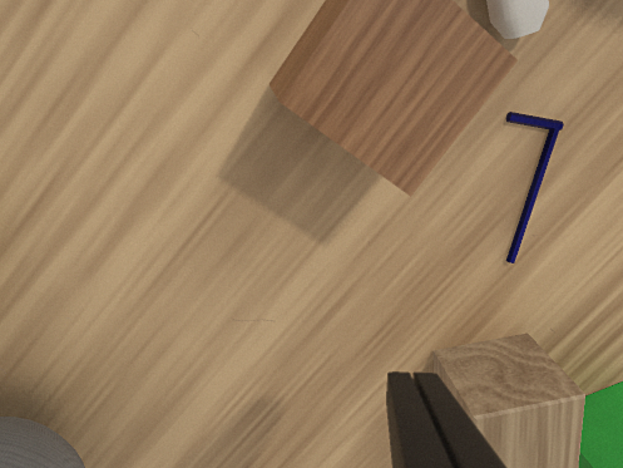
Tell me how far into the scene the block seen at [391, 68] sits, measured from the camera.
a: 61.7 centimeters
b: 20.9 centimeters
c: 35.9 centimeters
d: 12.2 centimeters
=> d
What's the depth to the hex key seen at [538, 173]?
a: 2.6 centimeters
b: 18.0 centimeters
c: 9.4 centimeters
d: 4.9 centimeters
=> b
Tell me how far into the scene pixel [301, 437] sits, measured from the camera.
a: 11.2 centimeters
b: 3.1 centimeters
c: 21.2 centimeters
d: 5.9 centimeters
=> c
